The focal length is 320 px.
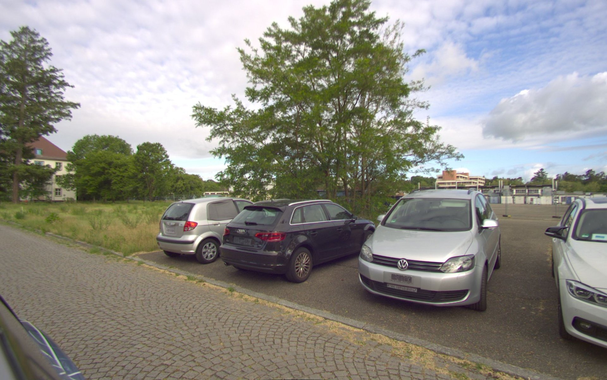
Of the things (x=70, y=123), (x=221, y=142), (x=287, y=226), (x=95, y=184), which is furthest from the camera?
(x=95, y=184)

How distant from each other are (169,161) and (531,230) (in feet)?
197

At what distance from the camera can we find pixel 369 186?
685 inches

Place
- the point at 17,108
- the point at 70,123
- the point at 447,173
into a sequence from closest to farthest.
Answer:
the point at 447,173, the point at 17,108, the point at 70,123

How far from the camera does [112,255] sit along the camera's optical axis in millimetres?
8970

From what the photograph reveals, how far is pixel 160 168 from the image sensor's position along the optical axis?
56.8 metres

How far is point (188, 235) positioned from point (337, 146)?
286 inches

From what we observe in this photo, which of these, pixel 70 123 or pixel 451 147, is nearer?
pixel 451 147

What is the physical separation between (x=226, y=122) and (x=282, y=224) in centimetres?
801

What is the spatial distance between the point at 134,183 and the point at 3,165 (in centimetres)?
1941

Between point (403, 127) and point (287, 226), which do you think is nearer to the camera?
point (287, 226)

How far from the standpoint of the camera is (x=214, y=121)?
465 inches

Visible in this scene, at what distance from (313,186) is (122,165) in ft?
210

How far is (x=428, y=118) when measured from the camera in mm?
16024

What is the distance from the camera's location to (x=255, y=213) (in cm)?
668

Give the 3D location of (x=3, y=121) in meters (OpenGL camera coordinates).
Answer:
(-49.84, 11.07, -53.21)

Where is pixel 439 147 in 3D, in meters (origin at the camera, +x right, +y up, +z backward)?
(6.83, 1.96, -15.33)

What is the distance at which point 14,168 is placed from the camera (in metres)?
49.1

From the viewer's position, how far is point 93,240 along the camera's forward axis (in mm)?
10628

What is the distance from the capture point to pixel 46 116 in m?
52.7

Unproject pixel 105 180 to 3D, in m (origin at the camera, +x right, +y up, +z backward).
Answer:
(-39.37, 1.64, -64.31)

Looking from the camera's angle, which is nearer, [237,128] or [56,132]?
[237,128]

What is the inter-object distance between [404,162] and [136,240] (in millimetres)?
9688
